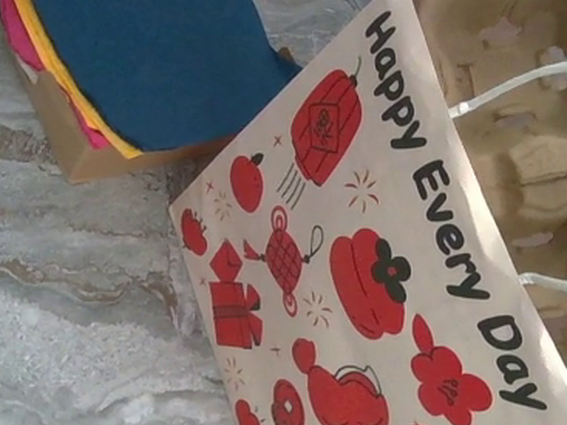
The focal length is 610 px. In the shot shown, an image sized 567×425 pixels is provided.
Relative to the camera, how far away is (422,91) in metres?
0.268

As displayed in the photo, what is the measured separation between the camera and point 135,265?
1.450 feet

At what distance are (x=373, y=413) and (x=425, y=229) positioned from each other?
0.365ft

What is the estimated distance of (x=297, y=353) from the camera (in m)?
0.361

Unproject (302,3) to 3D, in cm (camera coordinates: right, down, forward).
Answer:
(2.0, -22.6, 67.2)

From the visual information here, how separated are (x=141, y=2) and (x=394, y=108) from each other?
0.280 m

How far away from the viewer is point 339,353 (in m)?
0.330

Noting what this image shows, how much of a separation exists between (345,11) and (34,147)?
1.357ft

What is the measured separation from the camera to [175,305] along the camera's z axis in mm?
446

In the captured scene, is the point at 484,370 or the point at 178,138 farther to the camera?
the point at 178,138

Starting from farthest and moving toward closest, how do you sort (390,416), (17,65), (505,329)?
(17,65) → (390,416) → (505,329)

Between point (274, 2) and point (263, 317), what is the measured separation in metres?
0.387

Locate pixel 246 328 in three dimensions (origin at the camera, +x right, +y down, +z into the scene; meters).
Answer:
(-0.025, 0.079, 0.410)

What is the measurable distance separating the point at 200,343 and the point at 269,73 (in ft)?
0.778

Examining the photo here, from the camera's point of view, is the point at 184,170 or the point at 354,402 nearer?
the point at 354,402

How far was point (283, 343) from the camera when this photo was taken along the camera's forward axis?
374 millimetres

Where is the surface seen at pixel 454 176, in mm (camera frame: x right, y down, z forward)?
(72, -15, 255)

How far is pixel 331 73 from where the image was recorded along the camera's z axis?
314 mm

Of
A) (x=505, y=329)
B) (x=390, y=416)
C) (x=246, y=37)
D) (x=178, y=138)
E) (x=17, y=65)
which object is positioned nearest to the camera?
(x=505, y=329)

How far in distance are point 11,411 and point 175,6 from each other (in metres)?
0.326

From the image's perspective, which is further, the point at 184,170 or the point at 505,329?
the point at 184,170

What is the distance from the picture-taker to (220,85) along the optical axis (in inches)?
19.16

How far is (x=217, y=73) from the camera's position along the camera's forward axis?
491mm
